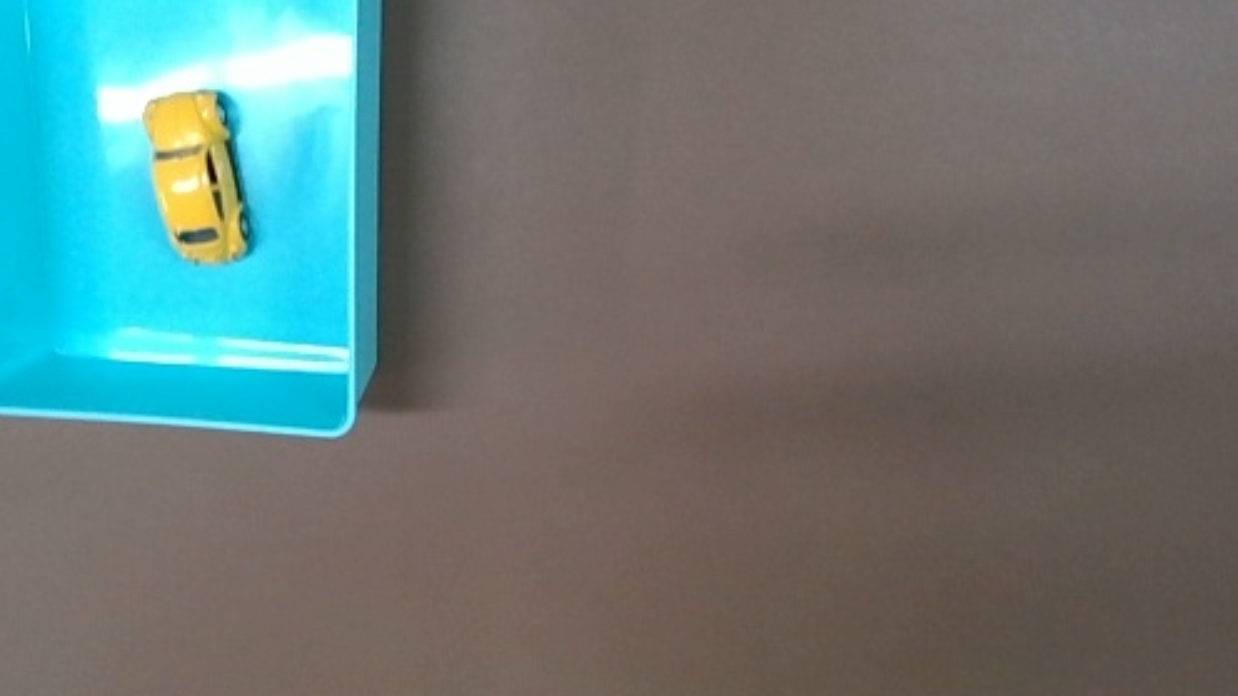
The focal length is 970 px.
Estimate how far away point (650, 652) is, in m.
0.683
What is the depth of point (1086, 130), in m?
0.574
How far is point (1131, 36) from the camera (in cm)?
55.9
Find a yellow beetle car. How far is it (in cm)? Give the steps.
Location: (185, 123)
Opposite edges: (178, 92), (214, 263)
Size in pixels = √((214 − 178)² + (263 − 92)²) = 175 px
True size ≈ 10.3 cm
Distance = focal length × true size ÷ size in pixels = 970 × 10.3 ÷ 175 = 57.1 cm
